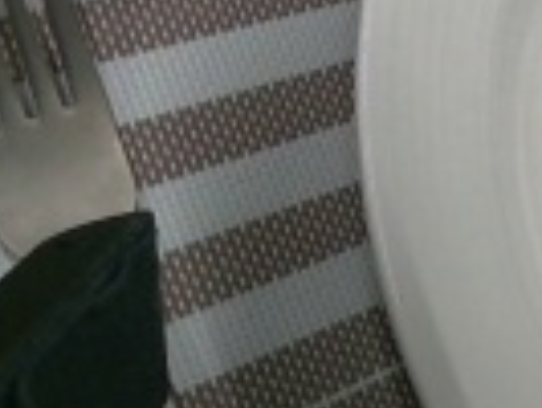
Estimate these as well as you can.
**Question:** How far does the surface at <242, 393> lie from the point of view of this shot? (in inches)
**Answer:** ~6.0 in

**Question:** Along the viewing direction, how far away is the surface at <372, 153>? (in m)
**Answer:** ~0.129 m

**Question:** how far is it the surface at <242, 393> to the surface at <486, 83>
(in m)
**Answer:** ~0.067 m

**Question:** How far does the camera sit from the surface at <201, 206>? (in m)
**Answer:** ~0.157 m

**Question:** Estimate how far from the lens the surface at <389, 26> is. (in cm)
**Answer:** ~13.5 cm

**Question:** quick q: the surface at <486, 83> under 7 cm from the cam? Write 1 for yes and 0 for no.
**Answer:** 0

